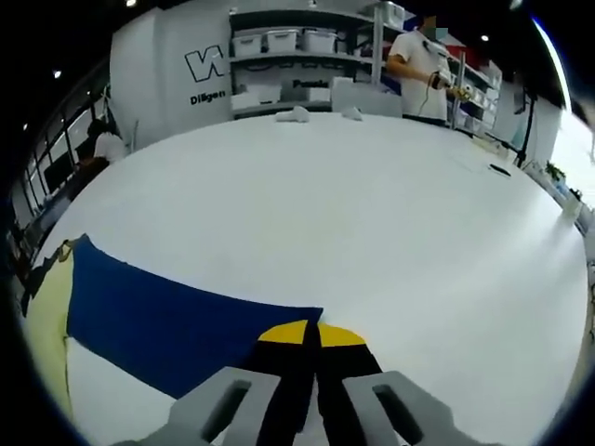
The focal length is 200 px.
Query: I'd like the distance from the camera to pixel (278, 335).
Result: Looks like 8.8 centimetres.
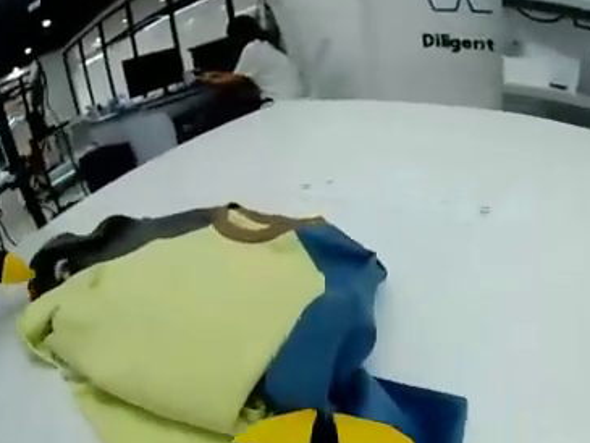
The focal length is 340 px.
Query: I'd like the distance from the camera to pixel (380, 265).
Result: Looks like 26.0 centimetres.
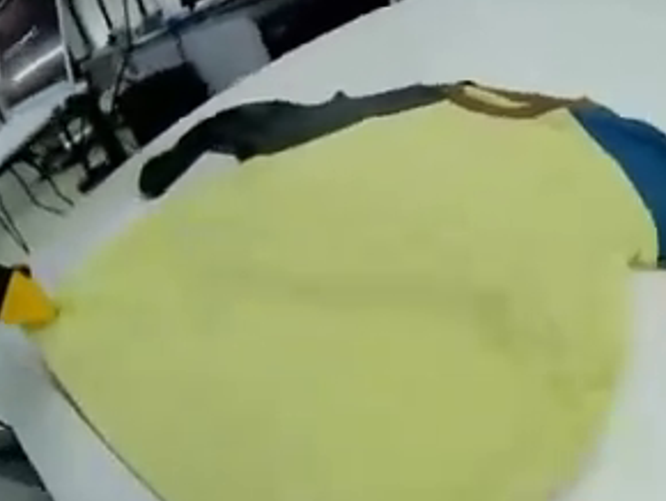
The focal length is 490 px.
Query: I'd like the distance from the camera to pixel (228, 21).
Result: Looks like 210.1 centimetres.
